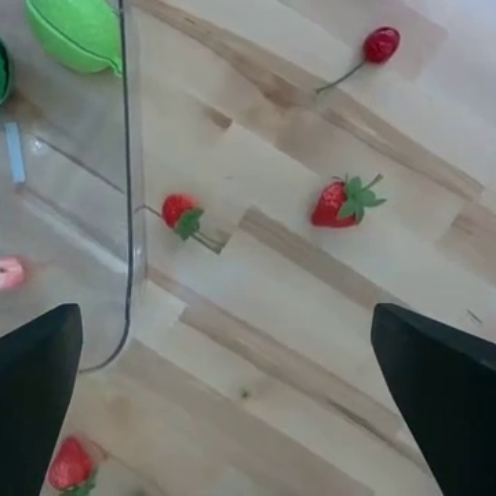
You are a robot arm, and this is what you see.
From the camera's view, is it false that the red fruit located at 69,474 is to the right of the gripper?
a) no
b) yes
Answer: b
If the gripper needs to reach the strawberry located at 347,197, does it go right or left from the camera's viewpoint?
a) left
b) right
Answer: b
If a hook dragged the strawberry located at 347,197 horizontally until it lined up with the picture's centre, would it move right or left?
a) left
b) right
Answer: a
